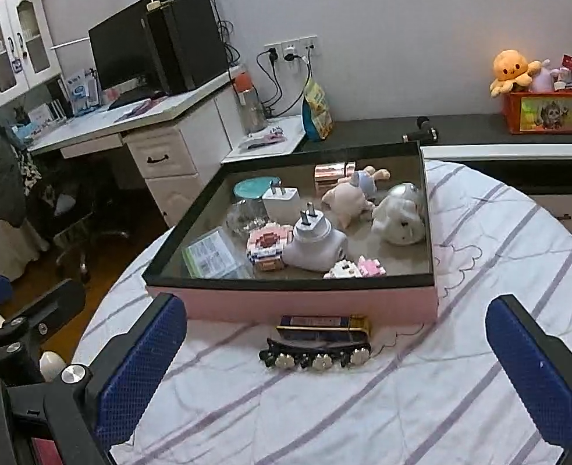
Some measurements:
What's the as-the-crow-flies distance from the pink tray at pixel <311, 302> to the hair clip at pixel <320, 355>?
Around 4.5 centimeters
Depth of the pink tray at pixel <311, 302> from the viewer?
Around 29.6 centimeters
In this photo, does the spot at pixel <27, 262> lie less than 370 centimeters from the point the shot was taken from?
Yes
Find the distance between the hair clip at pixel <320, 355> and the camera.
Around 27.6 centimeters
Where along the depth axis is the spot at pixel <440, 373>, counting from the camera?
Around 24.0 centimeters
How far from the camera would you say the spot at pixel <272, 145> is?
Around 137.3 centimeters
At what distance from the camera does the spot at pixel <414, 33> appear?
Around 114.6 centimeters
how far is it the spot at pixel <475, 257> to the spot at pixel <440, 373>
Around 13.3 centimeters
